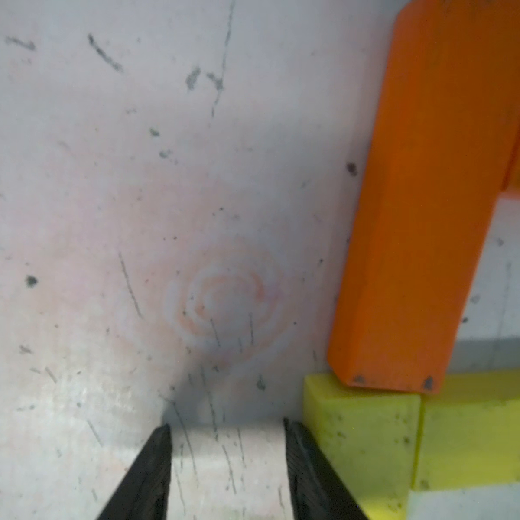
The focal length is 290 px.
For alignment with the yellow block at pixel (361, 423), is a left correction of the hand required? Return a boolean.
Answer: false
